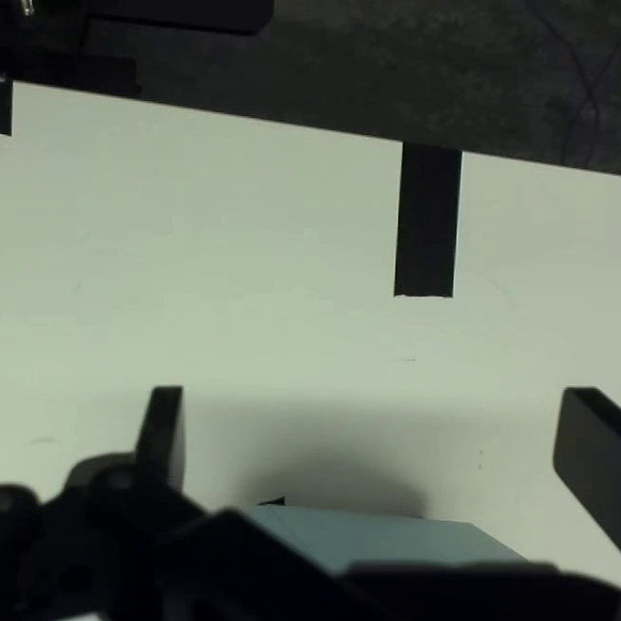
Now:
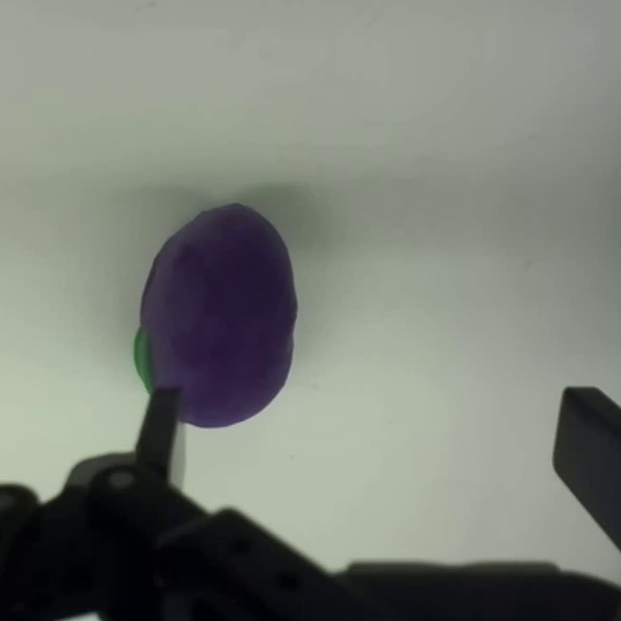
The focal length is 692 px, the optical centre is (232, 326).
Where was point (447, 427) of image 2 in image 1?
out of view
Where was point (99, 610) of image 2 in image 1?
on the gripper
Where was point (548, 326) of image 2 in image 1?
out of view
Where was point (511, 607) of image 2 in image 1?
on the gripper
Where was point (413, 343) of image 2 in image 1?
out of view
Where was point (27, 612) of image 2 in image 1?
on the gripper
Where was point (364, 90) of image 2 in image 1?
out of view
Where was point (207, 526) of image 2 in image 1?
on the gripper
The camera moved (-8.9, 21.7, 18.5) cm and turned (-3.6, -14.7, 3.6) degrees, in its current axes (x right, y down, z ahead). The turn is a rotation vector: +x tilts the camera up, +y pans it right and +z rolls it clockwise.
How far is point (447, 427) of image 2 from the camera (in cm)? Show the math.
Same point in image 1: out of view, so can't triangulate
Depth by eye: about 32.9 cm
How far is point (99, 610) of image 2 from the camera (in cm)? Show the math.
Same point in image 1: it moves with the camera, so can't triangulate
Depth by eye: about 11.8 cm
